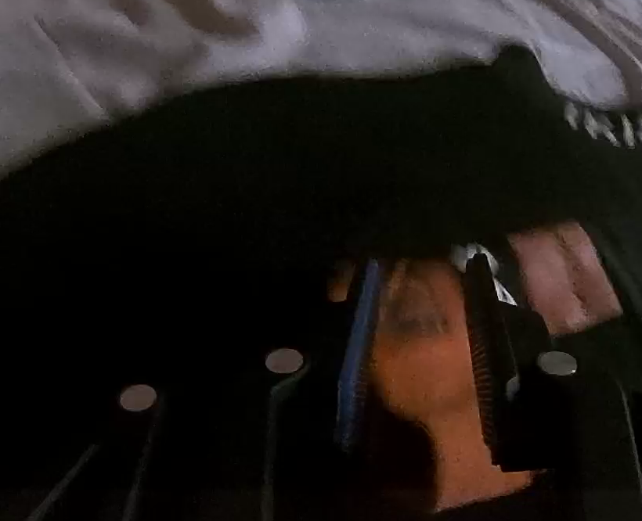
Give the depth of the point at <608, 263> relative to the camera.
~187 millimetres.
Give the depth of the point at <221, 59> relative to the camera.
~197 millimetres.
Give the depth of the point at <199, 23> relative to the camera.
~213 millimetres.
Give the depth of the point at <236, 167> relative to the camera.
~177 millimetres.
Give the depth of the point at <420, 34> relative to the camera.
~241 millimetres.
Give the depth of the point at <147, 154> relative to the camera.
~174 millimetres.
